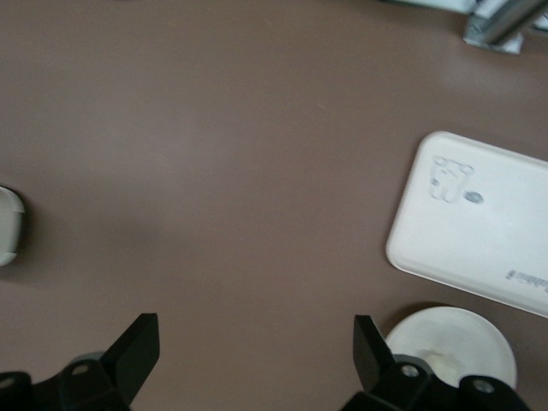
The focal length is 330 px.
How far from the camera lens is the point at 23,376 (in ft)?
0.340

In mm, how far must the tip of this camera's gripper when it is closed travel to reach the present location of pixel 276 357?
409

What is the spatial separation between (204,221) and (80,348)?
1.008 ft

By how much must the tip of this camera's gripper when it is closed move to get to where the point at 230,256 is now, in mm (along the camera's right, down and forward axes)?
(-64, 14, 371)

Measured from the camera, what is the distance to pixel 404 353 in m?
0.504

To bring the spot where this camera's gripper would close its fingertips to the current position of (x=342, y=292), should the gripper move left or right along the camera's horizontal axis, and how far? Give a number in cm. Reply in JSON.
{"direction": "right", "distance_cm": 11.5}

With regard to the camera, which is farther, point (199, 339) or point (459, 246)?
point (199, 339)

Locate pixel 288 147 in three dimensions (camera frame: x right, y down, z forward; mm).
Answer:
(19, -97, 524)

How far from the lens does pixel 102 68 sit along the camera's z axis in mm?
544

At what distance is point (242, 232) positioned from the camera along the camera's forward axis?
1.747 ft

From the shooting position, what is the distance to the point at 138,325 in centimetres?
13.7

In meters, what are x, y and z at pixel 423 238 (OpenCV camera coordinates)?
(0.224, 0.045, 0.506)

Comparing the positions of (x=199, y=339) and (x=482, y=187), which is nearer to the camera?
(x=482, y=187)

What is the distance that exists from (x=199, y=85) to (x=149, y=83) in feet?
0.273

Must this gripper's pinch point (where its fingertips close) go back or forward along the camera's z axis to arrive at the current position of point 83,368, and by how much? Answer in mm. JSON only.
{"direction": "back", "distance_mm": 58}

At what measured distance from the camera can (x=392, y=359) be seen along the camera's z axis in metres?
0.116

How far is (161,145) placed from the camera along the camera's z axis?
53.9 cm

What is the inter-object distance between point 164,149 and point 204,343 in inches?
12.75

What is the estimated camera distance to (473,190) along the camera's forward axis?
1.642 feet

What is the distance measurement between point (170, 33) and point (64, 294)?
0.470 meters

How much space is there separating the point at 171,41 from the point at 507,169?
0.561 meters

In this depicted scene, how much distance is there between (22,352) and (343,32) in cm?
75.2

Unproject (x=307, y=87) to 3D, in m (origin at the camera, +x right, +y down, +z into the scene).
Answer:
(0.049, -0.190, 0.520)

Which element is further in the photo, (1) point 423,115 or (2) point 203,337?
(2) point 203,337

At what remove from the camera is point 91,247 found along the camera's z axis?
21.75 inches
